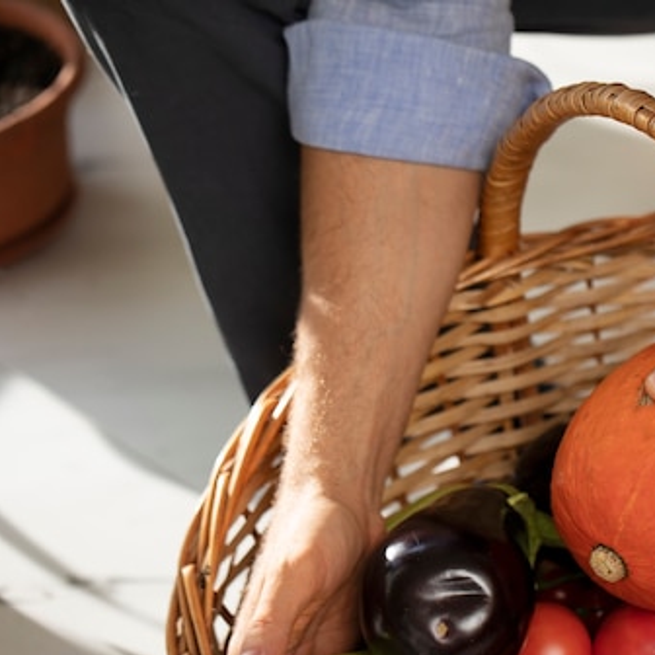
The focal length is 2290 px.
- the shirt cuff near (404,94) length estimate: 0.5 ft
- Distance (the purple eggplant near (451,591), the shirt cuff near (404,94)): 1.0 ft
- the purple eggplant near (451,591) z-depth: 4.0 ft
